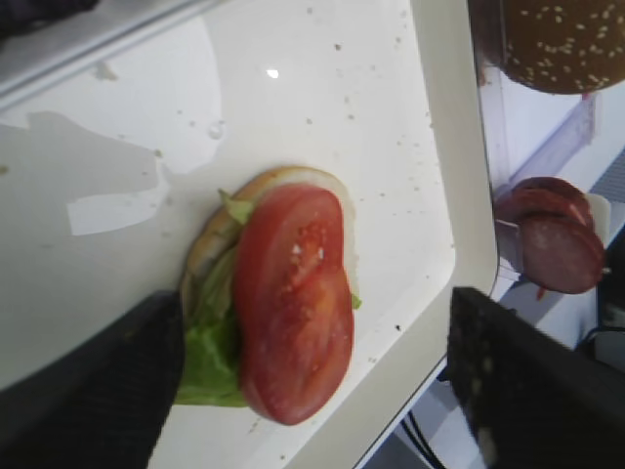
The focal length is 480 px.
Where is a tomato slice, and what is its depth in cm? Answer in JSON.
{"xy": [289, 285], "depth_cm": 17.1}
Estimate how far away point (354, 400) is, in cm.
26.7
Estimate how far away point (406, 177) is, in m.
0.252
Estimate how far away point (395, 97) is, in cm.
22.9
